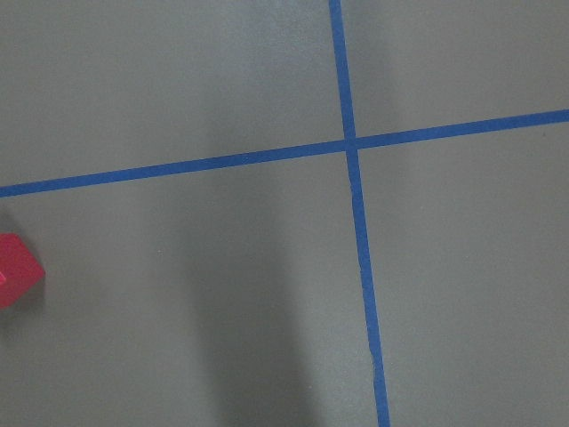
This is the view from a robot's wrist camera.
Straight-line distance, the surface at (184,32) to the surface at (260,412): 35.2 centimetres.
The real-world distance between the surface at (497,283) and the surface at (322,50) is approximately 25.3 centimetres.
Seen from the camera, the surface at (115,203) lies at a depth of 38.0 centimetres.
